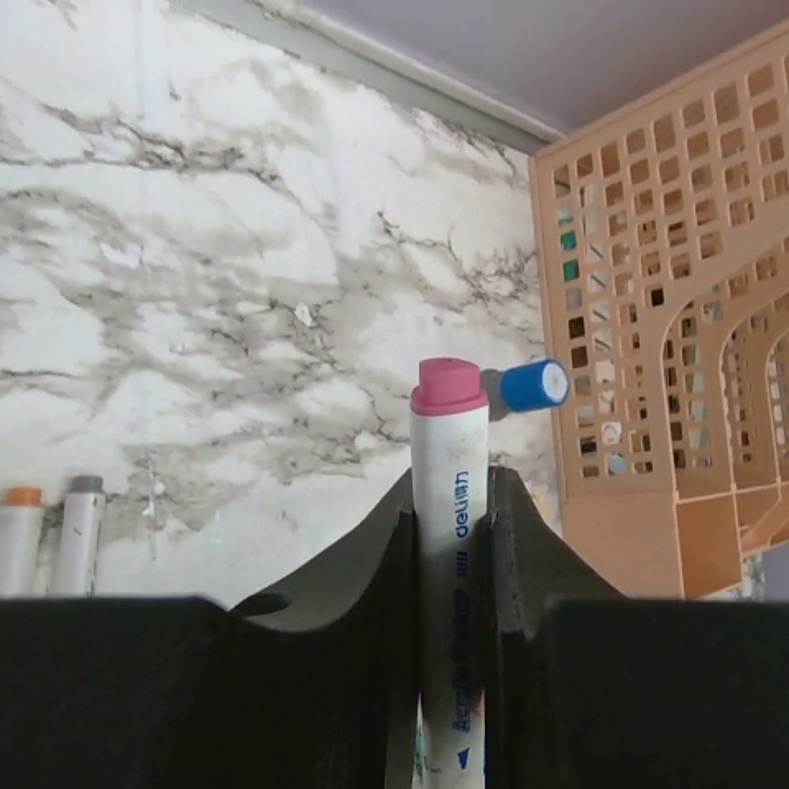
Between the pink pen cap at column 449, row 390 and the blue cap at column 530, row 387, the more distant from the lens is the blue cap.
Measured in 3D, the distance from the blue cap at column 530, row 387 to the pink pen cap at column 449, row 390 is 26 centimetres.
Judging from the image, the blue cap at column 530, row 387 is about 4 centimetres long.
